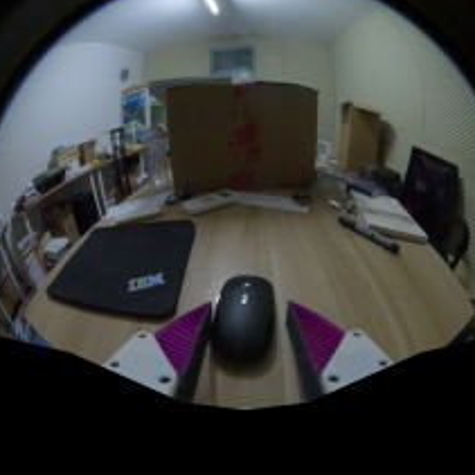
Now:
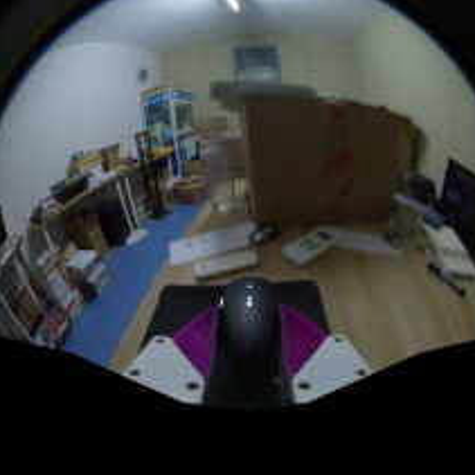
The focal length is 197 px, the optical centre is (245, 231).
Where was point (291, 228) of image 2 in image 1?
[204, 193]
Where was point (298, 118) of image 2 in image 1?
[205, 100]
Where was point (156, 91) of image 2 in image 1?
[135, 90]
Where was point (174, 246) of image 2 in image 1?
[111, 209]
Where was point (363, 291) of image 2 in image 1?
[241, 232]
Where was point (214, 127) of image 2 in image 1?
hidden
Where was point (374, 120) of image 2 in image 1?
[282, 94]
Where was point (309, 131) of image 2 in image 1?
[214, 109]
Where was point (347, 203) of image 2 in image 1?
[256, 170]
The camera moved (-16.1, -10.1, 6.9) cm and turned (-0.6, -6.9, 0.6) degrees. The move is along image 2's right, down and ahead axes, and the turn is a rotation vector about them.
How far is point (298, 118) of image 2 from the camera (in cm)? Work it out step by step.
Same point in image 1: (205, 100)
Lens distortion: too large to triangulate
Estimated depth ≈ 33.9 cm
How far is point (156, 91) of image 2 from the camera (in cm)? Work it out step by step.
Same point in image 1: (135, 90)
Lens distortion: too large to triangulate
Estimated depth ≈ 243.3 cm
